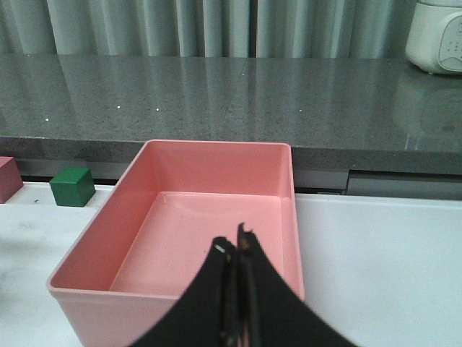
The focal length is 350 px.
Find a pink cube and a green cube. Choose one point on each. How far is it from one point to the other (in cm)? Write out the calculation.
Pink cube: at (11, 183), depth ≈ 64.3 cm
Green cube: at (73, 188), depth ≈ 59.1 cm
Difference in the image plane ≈ 13.2 cm
Depth difference = 64.3 − 59.1 = 5.2 cm
Total distance = √(difference in the image plane² + depth difference²) = √(13.2² + 5.2²) = 14.2 cm
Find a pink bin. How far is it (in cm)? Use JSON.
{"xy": [185, 193], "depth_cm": 63.3}
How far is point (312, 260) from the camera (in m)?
0.493
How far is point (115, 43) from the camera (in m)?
1.184
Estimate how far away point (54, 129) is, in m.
0.658
